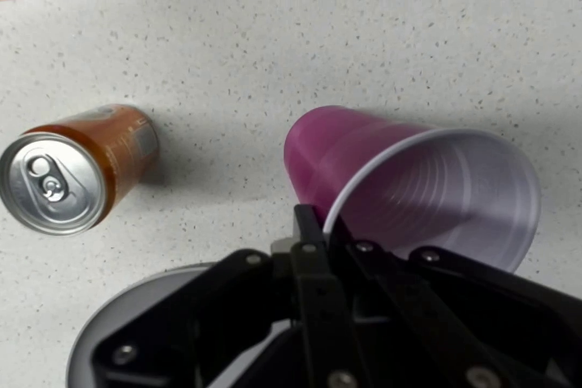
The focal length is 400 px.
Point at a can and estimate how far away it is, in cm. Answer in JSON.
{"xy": [75, 162], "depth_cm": 19.0}
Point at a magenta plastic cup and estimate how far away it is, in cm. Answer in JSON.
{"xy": [424, 185], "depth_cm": 18.8}
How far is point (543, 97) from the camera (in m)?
0.273
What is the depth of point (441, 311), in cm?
9.1
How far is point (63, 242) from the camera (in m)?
0.317
